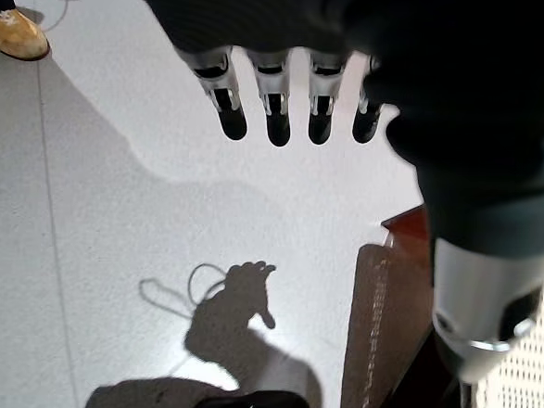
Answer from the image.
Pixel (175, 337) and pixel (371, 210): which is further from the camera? pixel (371, 210)
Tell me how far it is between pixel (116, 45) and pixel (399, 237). approx. 79.4 cm
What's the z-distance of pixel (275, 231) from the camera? approx. 59.0 cm
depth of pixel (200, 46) approx. 9.2 cm
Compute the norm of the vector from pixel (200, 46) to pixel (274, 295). approx. 49.4 cm
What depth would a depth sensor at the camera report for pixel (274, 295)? approx. 53.4 cm
